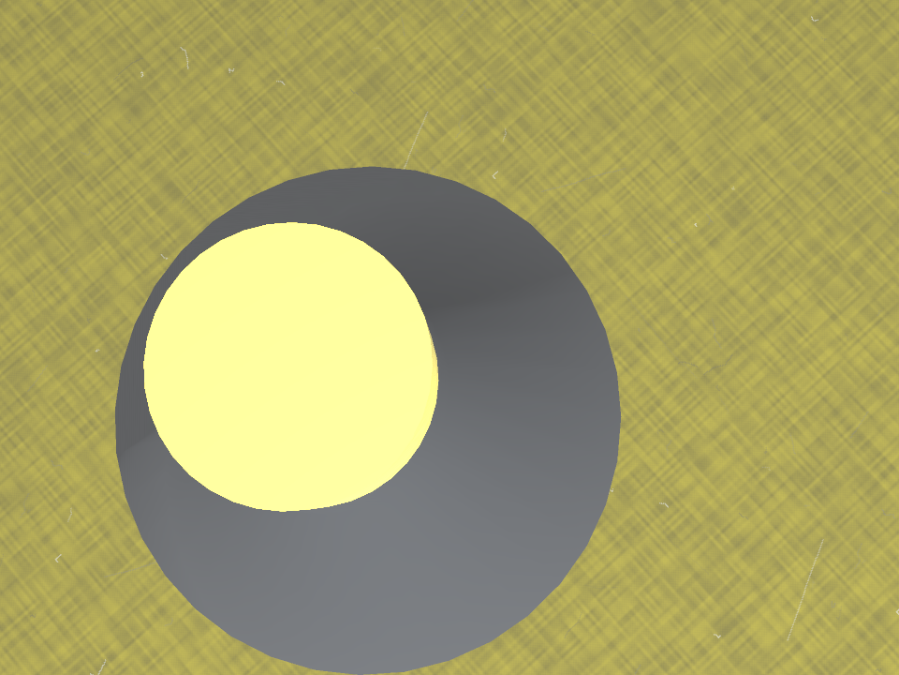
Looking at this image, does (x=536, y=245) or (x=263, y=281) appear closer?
(x=263, y=281)

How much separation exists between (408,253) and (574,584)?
0.939ft

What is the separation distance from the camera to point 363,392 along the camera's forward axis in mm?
114

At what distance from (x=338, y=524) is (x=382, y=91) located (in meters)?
0.325

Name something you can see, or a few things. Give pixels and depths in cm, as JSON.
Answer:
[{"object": "bottle", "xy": [363, 406], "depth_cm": 11.4}]

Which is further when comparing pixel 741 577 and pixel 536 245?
pixel 741 577

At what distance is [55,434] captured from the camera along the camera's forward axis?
428 millimetres

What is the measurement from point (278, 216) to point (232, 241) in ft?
0.189

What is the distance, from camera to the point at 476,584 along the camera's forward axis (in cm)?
16.9

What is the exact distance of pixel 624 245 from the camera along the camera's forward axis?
0.431 metres

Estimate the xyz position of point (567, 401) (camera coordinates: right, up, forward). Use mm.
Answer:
(18, -10, 172)

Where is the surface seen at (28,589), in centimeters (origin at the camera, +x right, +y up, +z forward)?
(-15.9, -9.5, 42.1)

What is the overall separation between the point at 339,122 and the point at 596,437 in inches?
11.29

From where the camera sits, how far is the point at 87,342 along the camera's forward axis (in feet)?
1.419

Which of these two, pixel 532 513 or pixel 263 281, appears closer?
pixel 263 281

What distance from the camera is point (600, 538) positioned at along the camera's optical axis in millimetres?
417

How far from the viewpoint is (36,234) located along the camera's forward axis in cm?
43.9

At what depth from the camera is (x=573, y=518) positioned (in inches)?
7.11
